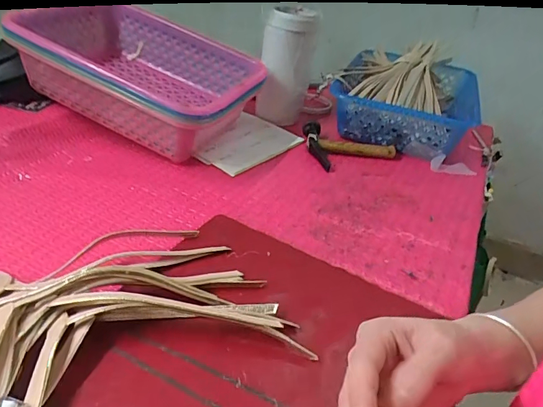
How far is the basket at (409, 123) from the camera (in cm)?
80.8
